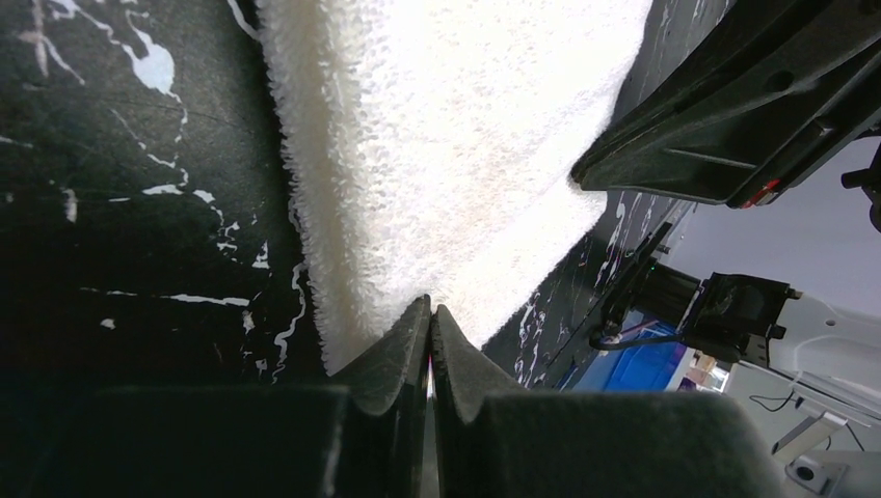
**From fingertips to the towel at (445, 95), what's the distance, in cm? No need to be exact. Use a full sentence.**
The towel at (445, 95) is located 7cm from the end effector's fingertips.

